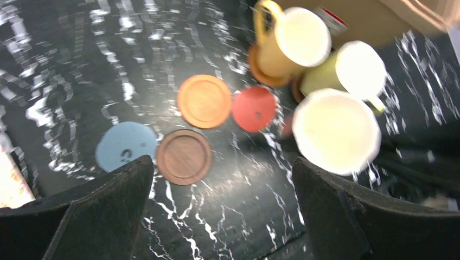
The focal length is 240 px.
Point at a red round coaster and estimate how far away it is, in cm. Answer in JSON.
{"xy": [254, 109], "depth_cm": 41.4}
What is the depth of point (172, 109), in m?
0.381
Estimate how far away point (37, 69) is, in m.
0.335
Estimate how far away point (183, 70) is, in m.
0.389
